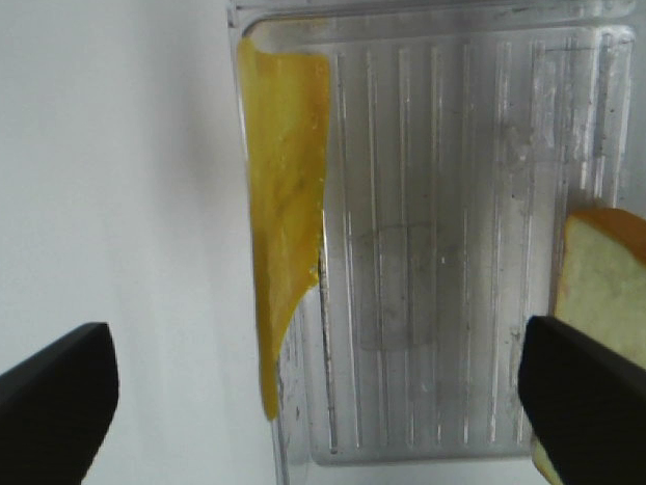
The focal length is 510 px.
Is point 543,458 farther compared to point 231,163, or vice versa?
point 543,458

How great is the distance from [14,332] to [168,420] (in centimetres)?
7.0

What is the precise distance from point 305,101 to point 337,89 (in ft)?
0.053

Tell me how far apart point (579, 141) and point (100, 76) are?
16.8 cm

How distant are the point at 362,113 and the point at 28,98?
11.6 cm

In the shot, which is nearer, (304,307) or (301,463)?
(304,307)

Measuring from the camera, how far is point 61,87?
17.5cm

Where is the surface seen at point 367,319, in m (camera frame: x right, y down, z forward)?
(0.017, 0.030, 0.204)

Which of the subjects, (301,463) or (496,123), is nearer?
(496,123)

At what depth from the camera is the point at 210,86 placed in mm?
175

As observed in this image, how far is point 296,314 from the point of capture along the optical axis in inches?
8.00

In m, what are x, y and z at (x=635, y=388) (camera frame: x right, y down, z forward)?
(0.052, 0.024, 0.087)

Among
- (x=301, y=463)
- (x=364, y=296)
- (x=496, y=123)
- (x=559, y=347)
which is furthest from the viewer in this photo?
(x=301, y=463)

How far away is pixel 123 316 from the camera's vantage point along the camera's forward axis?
203mm

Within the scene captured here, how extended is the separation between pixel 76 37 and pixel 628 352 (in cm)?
20.2

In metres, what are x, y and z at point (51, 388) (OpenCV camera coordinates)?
(-0.049, 0.026, 0.094)

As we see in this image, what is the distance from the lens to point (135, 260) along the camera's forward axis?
7.69 inches

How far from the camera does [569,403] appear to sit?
0.104 metres

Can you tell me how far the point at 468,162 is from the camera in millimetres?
184

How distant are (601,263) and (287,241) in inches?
3.97

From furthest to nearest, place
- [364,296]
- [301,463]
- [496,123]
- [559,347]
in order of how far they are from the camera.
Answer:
[301,463] → [364,296] → [496,123] → [559,347]

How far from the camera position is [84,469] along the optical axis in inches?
4.22

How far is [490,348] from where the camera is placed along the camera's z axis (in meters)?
0.207
